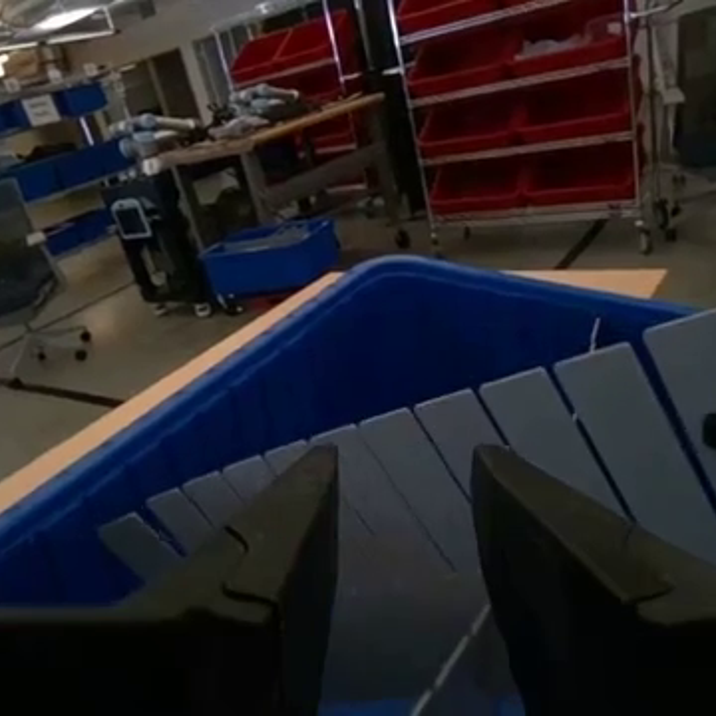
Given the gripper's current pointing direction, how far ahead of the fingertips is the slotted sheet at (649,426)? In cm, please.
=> The slotted sheet at (649,426) is 12.0 cm ahead.
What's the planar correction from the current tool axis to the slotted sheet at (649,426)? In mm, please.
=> The gripper should go 99 mm right and 48 mm down.
